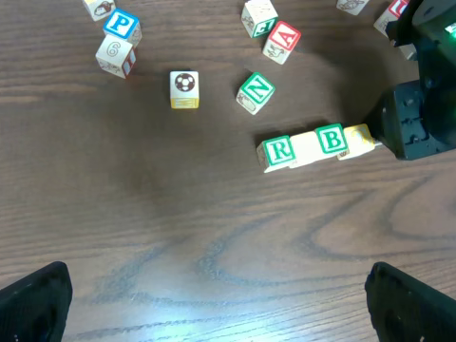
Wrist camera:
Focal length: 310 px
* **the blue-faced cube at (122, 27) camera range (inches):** 13
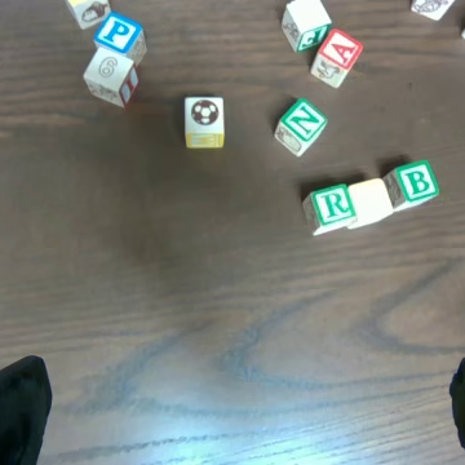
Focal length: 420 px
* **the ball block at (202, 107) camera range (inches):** 13
